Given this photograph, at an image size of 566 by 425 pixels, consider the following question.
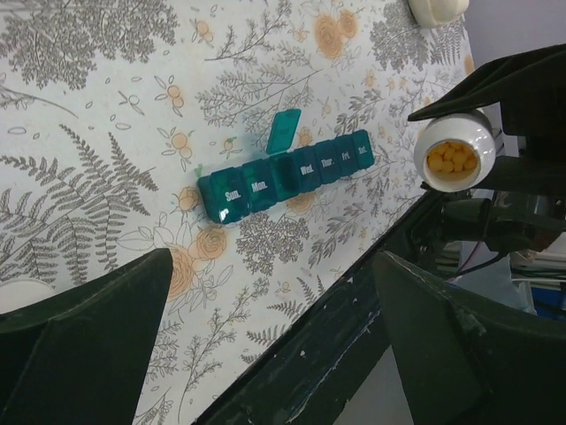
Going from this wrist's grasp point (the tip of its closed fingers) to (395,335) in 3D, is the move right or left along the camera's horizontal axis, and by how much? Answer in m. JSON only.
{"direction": "right", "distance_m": 0.044}

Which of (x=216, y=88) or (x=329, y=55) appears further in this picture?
(x=329, y=55)

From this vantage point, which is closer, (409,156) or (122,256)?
(122,256)

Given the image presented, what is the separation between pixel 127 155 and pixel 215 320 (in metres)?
0.14

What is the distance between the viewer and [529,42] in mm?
572

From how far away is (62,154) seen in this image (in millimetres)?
212

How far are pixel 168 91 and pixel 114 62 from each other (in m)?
0.04

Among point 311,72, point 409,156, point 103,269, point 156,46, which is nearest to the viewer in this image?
point 103,269

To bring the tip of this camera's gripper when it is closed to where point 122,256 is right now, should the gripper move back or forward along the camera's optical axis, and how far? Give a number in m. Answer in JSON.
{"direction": "forward", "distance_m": 0.085}

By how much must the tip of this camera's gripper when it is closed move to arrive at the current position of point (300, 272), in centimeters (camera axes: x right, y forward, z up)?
(2.5, 19.1, -3.7)

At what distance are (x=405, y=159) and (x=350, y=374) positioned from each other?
278 mm

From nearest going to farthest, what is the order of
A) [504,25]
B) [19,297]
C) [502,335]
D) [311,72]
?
[502,335], [19,297], [311,72], [504,25]

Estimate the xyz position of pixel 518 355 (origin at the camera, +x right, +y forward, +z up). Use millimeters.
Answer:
(44, 62, -25)

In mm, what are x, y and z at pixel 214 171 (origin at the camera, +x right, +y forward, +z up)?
(-50, 280, 36)

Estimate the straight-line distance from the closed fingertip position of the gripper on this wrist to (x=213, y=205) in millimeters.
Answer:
121

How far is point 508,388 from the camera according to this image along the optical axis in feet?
0.21

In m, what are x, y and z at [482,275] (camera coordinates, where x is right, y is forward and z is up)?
(0.378, 0.629, -0.110)

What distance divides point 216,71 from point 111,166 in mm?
116

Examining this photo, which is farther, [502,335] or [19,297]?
[19,297]

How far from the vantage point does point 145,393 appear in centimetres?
24.5

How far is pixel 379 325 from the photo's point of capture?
0.42 m

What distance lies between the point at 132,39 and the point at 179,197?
11.4 centimetres

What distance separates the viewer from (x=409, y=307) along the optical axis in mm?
112

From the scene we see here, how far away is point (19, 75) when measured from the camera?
0.651ft

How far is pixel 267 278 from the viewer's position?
314 millimetres

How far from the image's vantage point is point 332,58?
0.37 m

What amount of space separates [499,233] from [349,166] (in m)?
0.23
